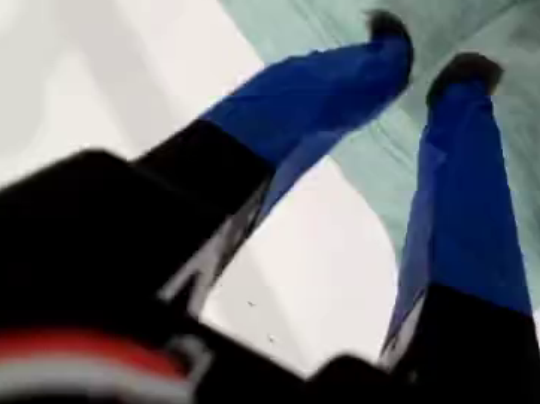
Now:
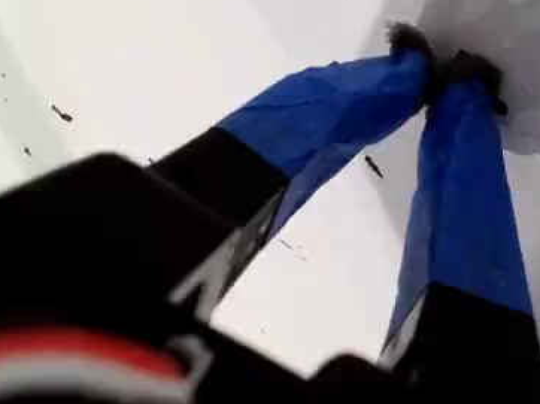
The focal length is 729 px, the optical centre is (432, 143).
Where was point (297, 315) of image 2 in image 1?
out of view
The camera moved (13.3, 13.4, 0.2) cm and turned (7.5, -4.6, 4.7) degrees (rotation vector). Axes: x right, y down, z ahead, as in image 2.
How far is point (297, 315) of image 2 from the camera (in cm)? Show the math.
In image 1: out of view, so can't triangulate
Depth by eye ≈ 23.3 cm
